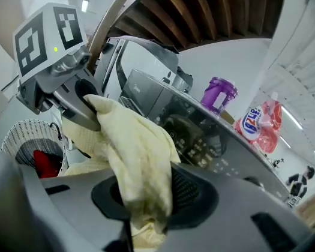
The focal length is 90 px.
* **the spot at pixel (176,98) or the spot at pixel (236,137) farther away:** the spot at pixel (176,98)
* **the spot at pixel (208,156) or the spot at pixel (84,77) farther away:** the spot at pixel (208,156)
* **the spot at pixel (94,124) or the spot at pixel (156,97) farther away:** the spot at pixel (156,97)
